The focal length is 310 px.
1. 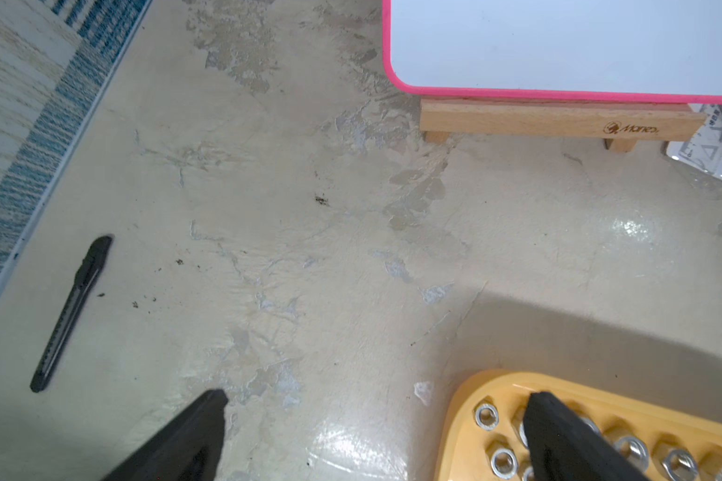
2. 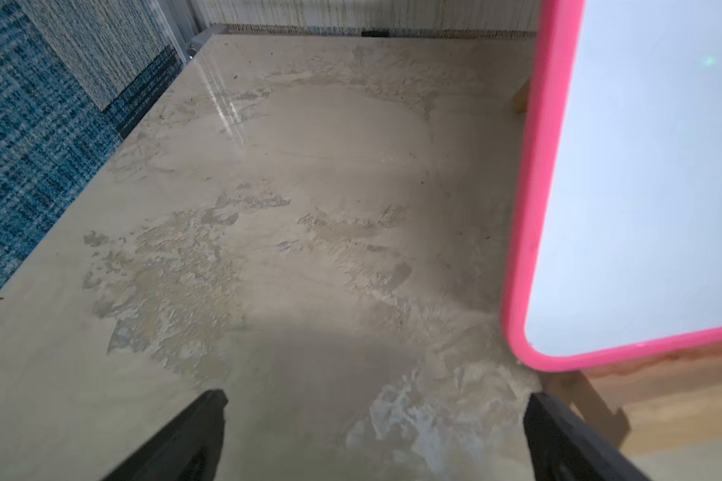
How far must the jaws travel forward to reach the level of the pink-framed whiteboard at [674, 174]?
1.5cm.
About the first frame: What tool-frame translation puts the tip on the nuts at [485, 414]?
Right by 7.8cm, down by 13.4cm and forward by 8.8cm.
